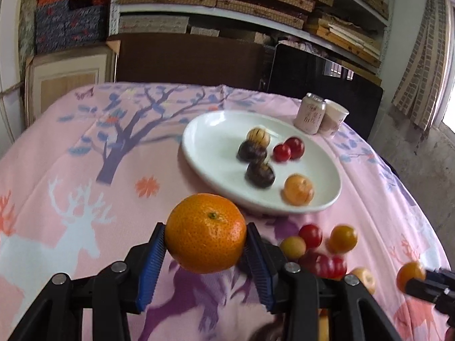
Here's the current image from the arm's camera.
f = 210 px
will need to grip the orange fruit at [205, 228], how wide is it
43 mm
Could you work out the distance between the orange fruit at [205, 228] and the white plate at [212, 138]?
255 mm
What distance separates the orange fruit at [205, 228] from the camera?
98 mm
